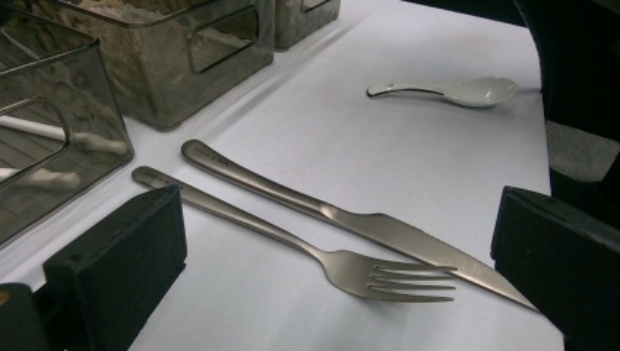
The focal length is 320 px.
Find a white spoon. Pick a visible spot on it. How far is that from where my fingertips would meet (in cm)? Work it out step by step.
Where the fingertips would meet: at (337, 196), depth ≈ 11.4 cm
White spoon: at (481, 92), depth ≈ 30.5 cm
Ahead = object depth - fingertip depth = 30.5 - 11.4 = 19.1 cm
Right of the fingertips ≈ 15.6 cm
Down from the fingertips ≈ -8.7 cm
Straight-line distance = √(ahead² + right² + down²) = √(19.1² + 15.6² + (-8.7)²) = 26.2 cm
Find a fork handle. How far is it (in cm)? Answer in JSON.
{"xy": [146, 176], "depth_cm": 19.9}
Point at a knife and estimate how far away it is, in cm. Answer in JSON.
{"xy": [377, 227], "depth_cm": 18.6}
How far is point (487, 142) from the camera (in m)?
0.26
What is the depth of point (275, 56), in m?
0.34
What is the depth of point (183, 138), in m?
0.23
